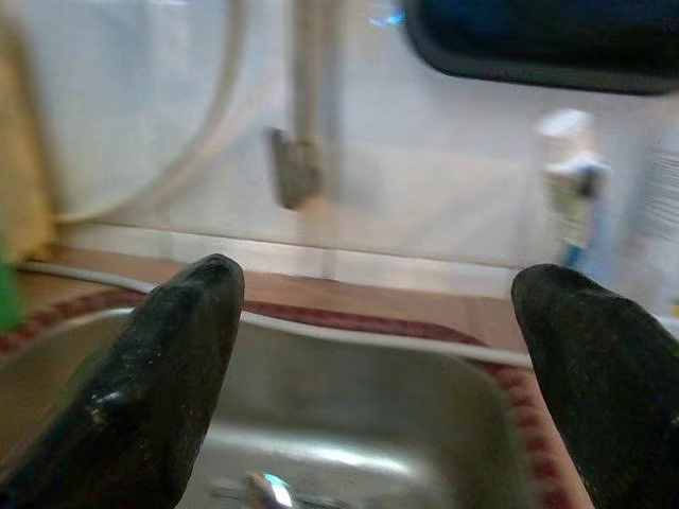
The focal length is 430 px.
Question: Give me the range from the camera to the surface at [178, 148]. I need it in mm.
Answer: 437mm

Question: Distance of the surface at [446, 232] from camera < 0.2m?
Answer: No

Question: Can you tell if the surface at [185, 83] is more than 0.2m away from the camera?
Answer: Yes

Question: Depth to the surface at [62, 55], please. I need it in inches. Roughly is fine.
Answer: 17in

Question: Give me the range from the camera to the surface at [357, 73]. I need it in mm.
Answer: 389mm

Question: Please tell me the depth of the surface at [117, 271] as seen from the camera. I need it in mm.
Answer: 453mm

